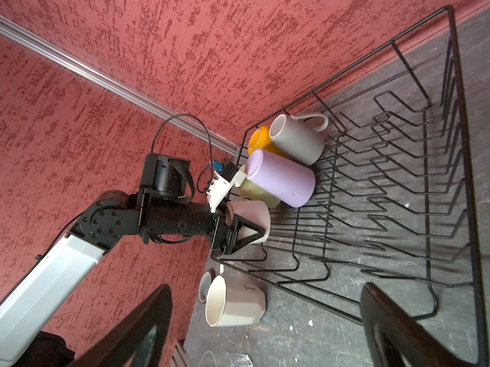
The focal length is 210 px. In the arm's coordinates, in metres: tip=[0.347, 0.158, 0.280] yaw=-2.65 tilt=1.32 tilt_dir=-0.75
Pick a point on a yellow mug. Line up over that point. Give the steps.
Yellow mug: at (261, 139)
Going straight down, the gripper lands at: (455, 332)
Offset right in the image ≈ -0.163 m
Offset up in the image ≈ 0.347 m
Image right, in the arm's axes = (cos(yaw), sin(yaw)) = (cos(-2.65), sin(-2.65)) = (-0.882, -0.472)
Image up, in the arm's axes = (-sin(yaw), cos(yaw)) = (0.472, -0.882)
Move = offset right * image right + offset up * image up = -0.163 * (-0.882, -0.472) + 0.347 * (0.472, -0.882) = (0.308, -0.229) m
New position = tip + move = (0.347, 0.158) + (0.308, -0.229) = (0.655, -0.071) m
Distance to move = sqrt(0.308^2 + (-0.229)^2) = 0.384 m
Lined up to begin with (within 0.02 m)? 0.384 >= 0.02, so no
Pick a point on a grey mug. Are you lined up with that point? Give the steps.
Grey mug: at (300, 139)
Going straight down, the gripper lands at: (455, 332)
Offset right in the image ≈ -0.081 m
Offset up in the image ≈ 0.298 m
Image right, in the arm's axes = (cos(yaw), sin(yaw)) = (cos(-2.65), sin(-2.65)) = (-0.882, -0.472)
Image up, in the arm's axes = (-sin(yaw), cos(yaw)) = (0.472, -0.882)
Move = offset right * image right + offset up * image up = -0.081 * (-0.882, -0.472) + 0.298 * (0.472, -0.882) = (0.212, -0.225) m
New position = tip + move = (0.347, 0.158) + (0.212, -0.225) = (0.559, -0.067) m
Distance to move = sqrt(0.212^2 + (-0.225)^2) = 0.309 m
Lined up (within 0.02 m)? 0.309 >= 0.02, so no
